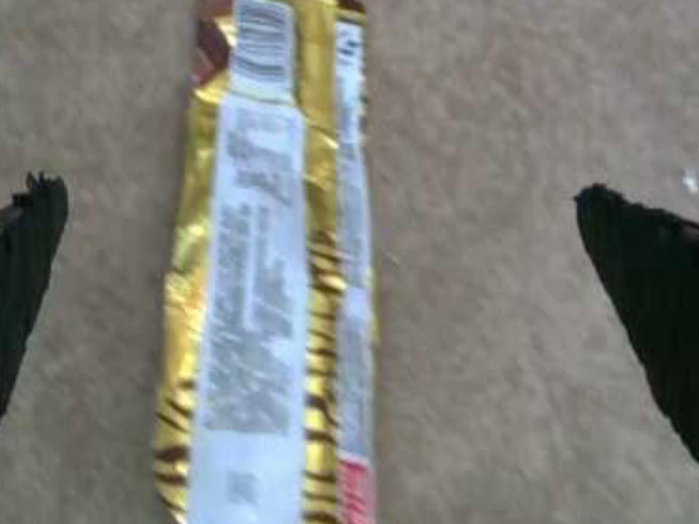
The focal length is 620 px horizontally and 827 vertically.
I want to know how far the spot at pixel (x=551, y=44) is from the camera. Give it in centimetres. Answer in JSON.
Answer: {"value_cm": 33.3}
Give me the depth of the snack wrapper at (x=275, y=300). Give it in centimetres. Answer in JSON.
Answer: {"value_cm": 20.2}
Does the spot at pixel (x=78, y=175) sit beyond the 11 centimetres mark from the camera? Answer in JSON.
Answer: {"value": true}
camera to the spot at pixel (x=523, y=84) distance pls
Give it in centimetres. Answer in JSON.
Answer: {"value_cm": 31.2}
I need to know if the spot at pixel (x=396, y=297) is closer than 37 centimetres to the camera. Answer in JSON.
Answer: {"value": true}
